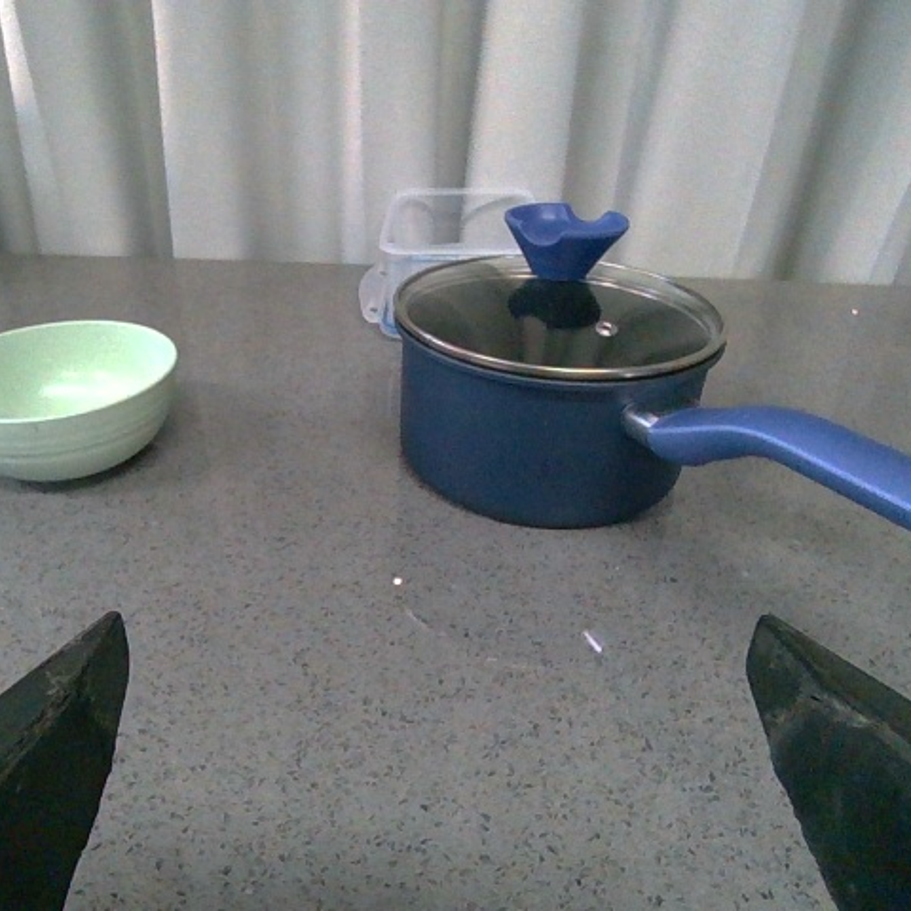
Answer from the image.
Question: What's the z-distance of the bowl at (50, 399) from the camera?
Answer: It's roughly 46.3 centimetres from the lens.

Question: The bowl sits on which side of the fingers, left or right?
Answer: Going by the photo, left.

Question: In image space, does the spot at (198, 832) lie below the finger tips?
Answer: Yes.

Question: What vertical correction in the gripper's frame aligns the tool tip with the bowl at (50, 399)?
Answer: It's 12.7 centimetres down.

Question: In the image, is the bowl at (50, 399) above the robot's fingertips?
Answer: Yes.

